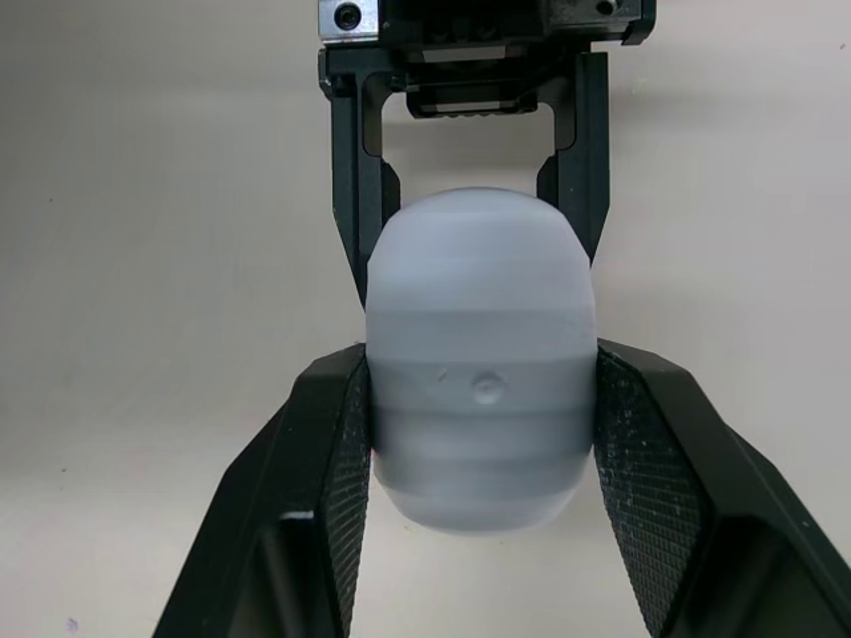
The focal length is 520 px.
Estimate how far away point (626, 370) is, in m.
0.079
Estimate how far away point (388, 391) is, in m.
0.088
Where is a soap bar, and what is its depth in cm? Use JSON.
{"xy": [483, 335], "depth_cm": 8.4}
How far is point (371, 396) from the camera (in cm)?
9.1
